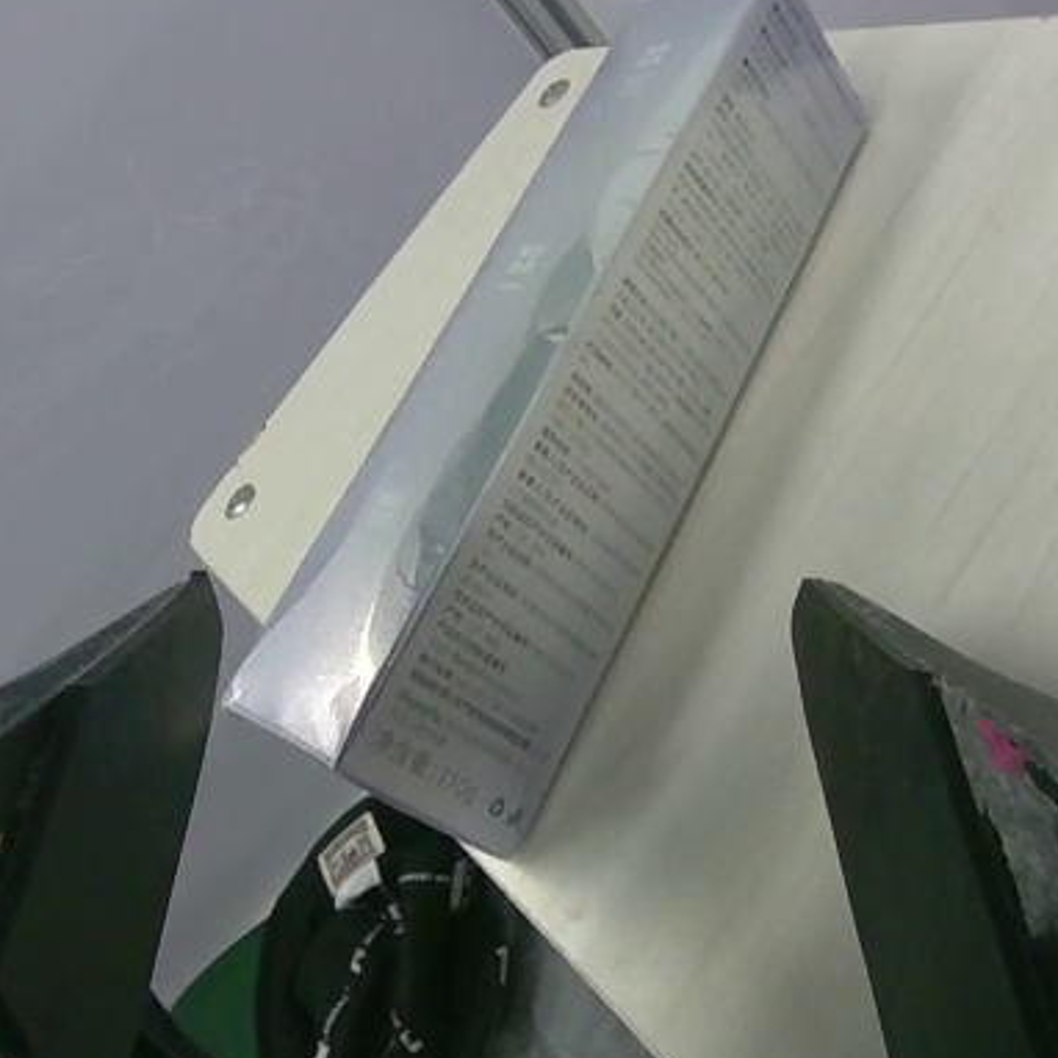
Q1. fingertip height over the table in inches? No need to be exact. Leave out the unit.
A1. 2

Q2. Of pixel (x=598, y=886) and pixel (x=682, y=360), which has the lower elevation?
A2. pixel (x=598, y=886)

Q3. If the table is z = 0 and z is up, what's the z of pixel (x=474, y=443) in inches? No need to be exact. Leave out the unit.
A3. 2

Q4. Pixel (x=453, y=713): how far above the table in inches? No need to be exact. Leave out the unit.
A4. 1

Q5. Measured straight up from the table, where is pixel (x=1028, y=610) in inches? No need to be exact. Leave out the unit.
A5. 0

